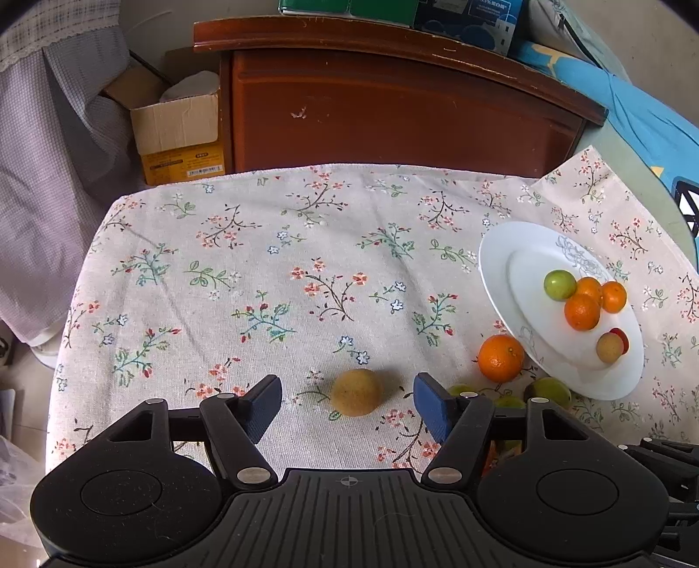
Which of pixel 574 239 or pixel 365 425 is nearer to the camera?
pixel 365 425

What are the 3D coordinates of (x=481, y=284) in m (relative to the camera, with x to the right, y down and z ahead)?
(0.110, -0.015, 0.260)

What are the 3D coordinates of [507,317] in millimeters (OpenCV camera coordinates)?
(116, 12, 221)

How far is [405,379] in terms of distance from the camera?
19.6cm

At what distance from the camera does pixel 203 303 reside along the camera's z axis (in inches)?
8.28

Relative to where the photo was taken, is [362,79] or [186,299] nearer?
[186,299]

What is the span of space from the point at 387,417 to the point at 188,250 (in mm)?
195

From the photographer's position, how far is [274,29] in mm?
187

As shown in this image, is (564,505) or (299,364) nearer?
(564,505)

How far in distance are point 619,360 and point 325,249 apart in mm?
284

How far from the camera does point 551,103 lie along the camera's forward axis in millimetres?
287

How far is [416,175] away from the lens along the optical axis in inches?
13.16

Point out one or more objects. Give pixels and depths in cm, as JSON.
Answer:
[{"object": "floral tablecloth", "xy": [261, 279], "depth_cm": 23.1}, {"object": "round tan-brown fruit", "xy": [356, 392], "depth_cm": 16.6}]

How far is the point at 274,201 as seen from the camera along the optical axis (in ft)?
0.94

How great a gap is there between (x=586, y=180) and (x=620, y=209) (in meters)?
0.06

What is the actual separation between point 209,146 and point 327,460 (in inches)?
16.62

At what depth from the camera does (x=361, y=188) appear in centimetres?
30.7

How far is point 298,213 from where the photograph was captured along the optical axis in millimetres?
277
